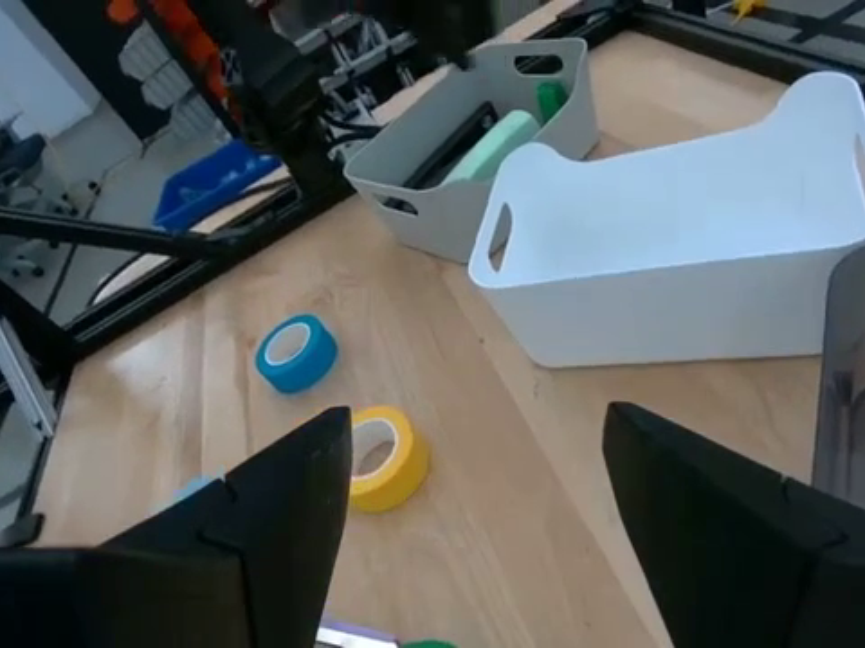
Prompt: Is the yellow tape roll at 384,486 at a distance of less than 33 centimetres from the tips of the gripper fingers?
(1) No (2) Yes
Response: (2) Yes

